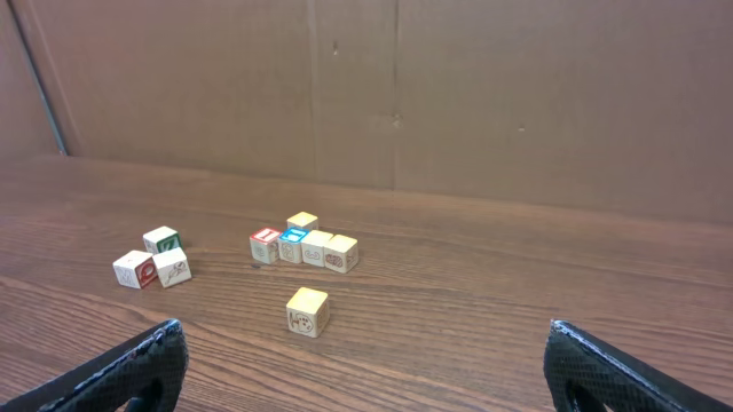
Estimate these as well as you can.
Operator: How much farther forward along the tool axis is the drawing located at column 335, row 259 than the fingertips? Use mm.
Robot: 293
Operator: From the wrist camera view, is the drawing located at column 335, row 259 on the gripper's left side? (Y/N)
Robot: Y
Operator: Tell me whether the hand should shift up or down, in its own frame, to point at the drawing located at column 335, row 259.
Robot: down
